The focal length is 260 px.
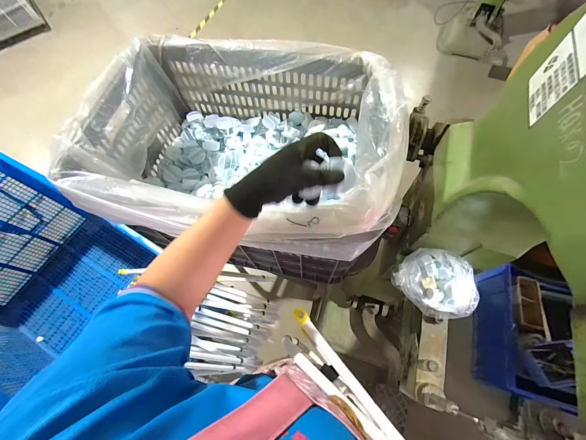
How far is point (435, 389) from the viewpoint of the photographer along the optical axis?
42.6cm

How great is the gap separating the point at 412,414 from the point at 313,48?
151.8 centimetres

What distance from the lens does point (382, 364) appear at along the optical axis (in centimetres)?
117.0

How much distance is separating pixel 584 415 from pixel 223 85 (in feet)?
2.668

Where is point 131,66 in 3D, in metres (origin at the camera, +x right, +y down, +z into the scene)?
(-0.362, -0.344, 0.584)

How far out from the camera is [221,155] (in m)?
0.754

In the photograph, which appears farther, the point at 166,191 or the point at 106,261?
the point at 106,261

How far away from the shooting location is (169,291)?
0.322m

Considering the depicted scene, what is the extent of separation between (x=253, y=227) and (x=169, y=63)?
557mm

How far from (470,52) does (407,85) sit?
1.984ft

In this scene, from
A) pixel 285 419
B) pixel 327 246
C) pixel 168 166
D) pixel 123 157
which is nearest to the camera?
pixel 285 419

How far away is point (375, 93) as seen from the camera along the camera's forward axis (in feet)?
1.679

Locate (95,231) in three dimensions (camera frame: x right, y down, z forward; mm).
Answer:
(-1132, 67, 1499)

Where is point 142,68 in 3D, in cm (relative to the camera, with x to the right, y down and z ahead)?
(-36.2, -36.4, 63.0)

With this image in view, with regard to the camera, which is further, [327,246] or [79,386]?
[327,246]

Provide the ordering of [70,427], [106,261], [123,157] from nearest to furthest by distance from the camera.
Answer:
[70,427] < [123,157] < [106,261]

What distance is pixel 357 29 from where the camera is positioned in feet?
7.499

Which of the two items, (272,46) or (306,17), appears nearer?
(272,46)

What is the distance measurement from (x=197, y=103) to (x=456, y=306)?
0.821m

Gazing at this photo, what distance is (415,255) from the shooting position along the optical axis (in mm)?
506

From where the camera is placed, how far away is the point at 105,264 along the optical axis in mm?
1454

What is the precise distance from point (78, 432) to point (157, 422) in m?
0.044

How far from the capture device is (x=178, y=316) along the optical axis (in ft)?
0.996
